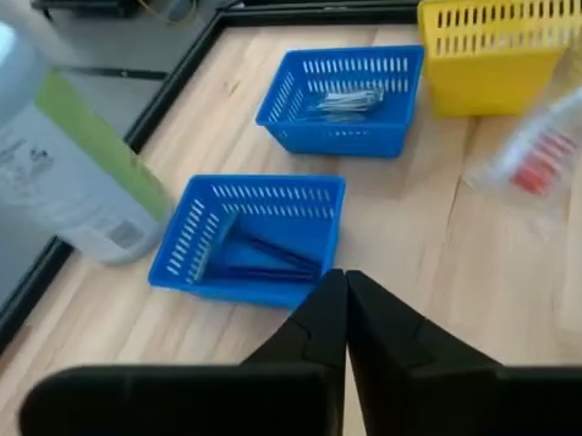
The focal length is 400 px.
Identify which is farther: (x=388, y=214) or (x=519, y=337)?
(x=388, y=214)

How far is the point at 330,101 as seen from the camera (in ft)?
1.463

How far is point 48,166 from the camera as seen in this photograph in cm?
31.3

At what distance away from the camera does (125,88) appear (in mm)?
2304

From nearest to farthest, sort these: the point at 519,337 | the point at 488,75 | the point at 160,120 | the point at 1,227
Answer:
1. the point at 519,337
2. the point at 488,75
3. the point at 160,120
4. the point at 1,227

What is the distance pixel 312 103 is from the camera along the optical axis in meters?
0.465

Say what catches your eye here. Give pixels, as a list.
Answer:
- toothbrush (542, 137)

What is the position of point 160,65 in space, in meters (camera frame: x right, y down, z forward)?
(-0.752, -0.886, 2.334)

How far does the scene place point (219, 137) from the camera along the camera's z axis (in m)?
0.490

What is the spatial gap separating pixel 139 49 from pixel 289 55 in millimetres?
2414

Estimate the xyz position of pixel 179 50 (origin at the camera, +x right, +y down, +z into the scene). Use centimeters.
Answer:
(-65.3, -98.2, 235.7)

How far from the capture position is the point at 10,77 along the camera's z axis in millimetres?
276

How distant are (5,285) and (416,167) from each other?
187.9cm

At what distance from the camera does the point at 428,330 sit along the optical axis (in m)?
0.069

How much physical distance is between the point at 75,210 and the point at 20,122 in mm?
88

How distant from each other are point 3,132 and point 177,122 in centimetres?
26.3

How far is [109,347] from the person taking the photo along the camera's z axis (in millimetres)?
378

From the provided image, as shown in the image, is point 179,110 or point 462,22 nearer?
point 462,22
